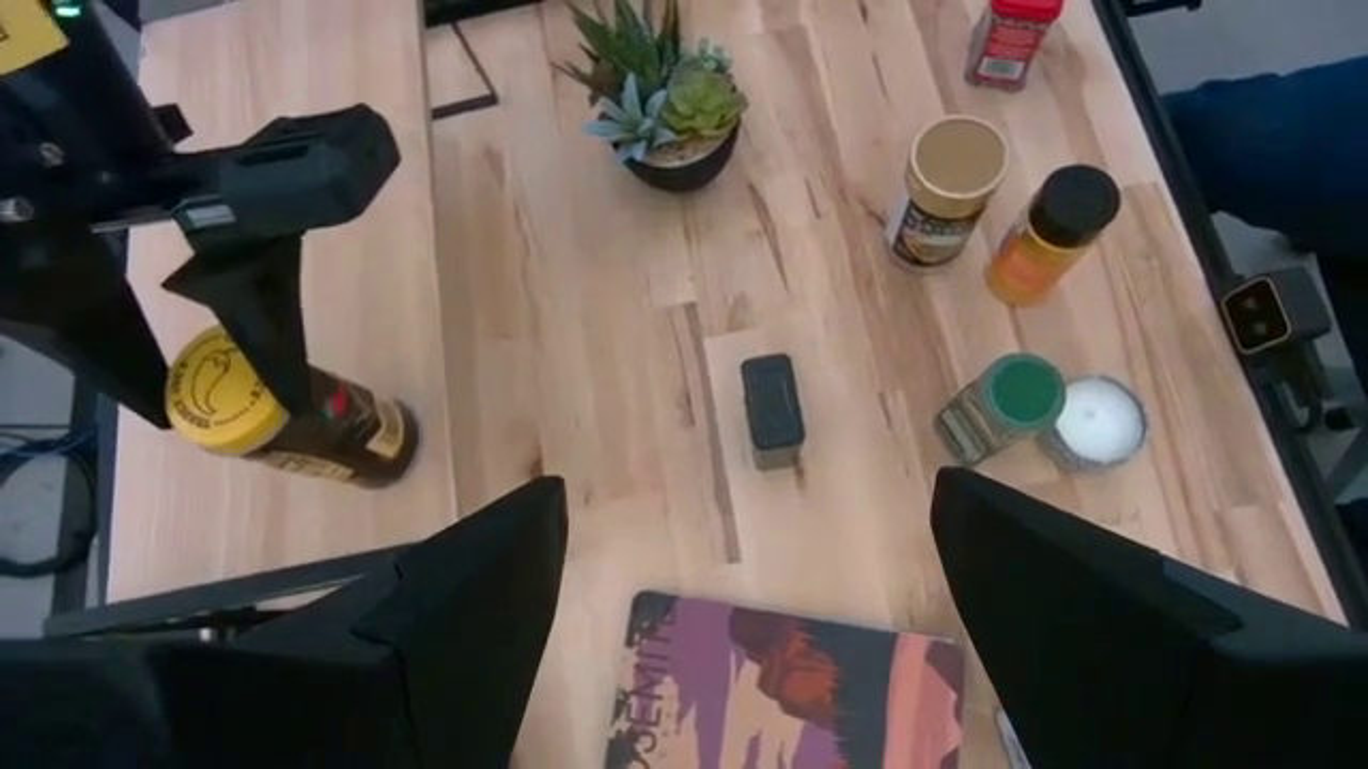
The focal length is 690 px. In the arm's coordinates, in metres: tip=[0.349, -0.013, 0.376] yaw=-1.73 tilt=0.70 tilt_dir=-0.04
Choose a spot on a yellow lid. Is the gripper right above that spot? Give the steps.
Yellow lid: at (214, 396)
Where the gripper would land: (761, 610)
Error right in the image: about -0.199 m
Error up in the image: about 0.066 m
Image right, in the arm's axes = (cos(yaw), sin(yaw)) = (cos(-1.73), sin(-1.73)) = (-0.159, -0.987)
Image up, in the arm's axes = (-sin(yaw), cos(yaw)) = (0.987, -0.159)
Move = error right * image right + error up * image up = -0.199 * (-0.159, -0.987) + 0.066 * (0.987, -0.159) = (0.097, 0.186) m
Target = tip + move = (0.349, -0.013) + (0.097, 0.186) = (0.446, 0.173) m
Distance to move = sqrt(0.097^2 + 0.186^2) = 0.210 m
Lined up (within 0.02 m)? 0.210 >= 0.02, so no
